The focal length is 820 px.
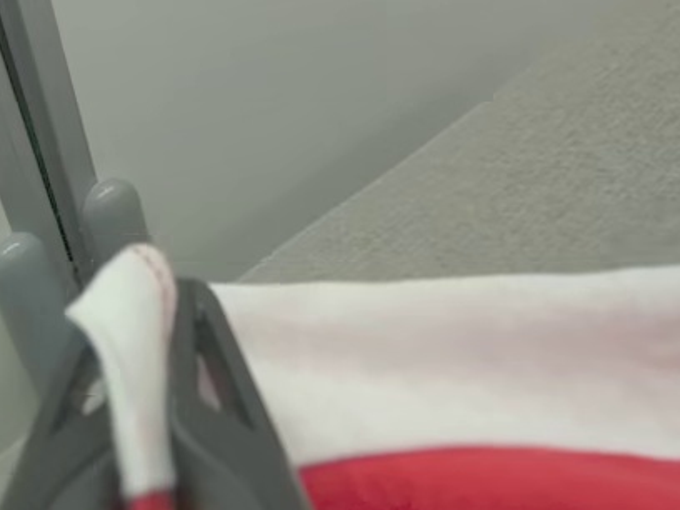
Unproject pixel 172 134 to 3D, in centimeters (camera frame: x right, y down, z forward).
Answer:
(-10.8, -7.9, 52.8)

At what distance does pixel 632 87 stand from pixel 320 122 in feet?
1.19

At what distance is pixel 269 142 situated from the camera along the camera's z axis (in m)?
0.60

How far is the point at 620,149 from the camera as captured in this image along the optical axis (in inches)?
10.17

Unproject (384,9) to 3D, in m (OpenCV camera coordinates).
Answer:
(0.032, -0.184, 0.633)

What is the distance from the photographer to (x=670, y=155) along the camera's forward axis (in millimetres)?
252

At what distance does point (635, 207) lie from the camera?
235mm

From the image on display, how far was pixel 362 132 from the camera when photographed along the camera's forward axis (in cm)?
67.8

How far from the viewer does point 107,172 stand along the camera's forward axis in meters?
0.50

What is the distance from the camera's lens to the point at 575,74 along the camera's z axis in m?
0.31

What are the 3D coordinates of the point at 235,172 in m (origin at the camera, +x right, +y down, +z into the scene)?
(-0.074, -0.059, 0.588)

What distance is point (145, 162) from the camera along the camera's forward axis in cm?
51.9

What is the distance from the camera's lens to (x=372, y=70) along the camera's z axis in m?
0.65
